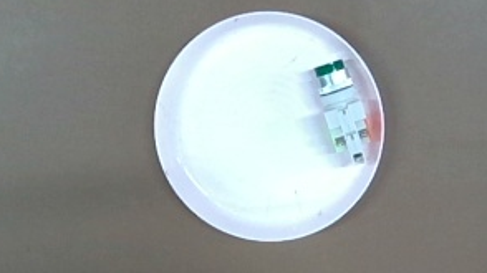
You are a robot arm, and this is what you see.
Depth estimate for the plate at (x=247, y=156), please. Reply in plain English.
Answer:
From the lens, the plate at (x=247, y=156) is about 0.534 m away.
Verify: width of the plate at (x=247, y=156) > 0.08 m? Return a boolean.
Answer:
true
